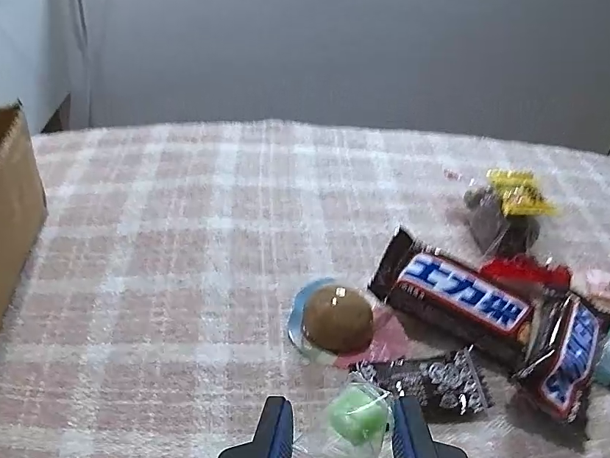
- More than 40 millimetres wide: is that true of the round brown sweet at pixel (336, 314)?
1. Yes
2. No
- 2
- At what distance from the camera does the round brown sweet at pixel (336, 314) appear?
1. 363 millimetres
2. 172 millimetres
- 2
